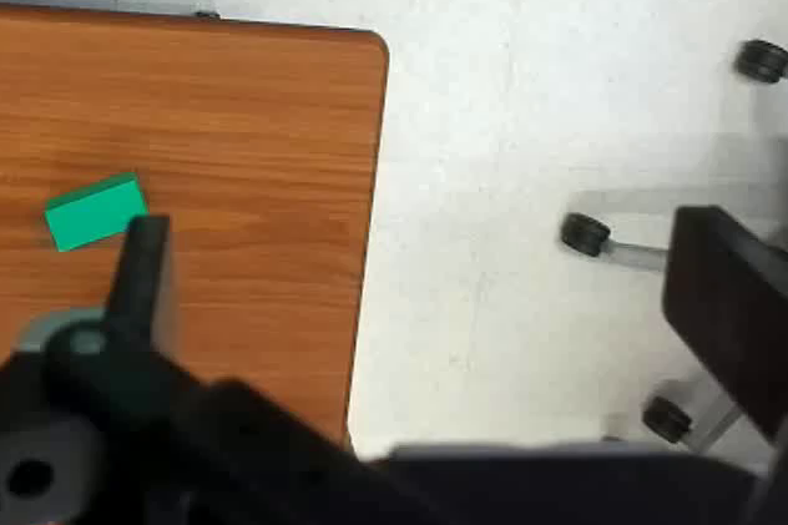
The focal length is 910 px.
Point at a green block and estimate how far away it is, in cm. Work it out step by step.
Position in the image: (89, 215)
Edges: (50, 229), (141, 195)
Apparent size = √((141 − 50)² + (229 − 195)²) = 97 px
True size ≈ 5.9 cm
Depth = focal length × true size / apparent size = 910 × 5.9 / 97 = 55.4 cm
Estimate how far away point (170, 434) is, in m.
0.092
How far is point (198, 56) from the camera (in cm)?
58.4
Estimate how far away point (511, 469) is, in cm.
9.3
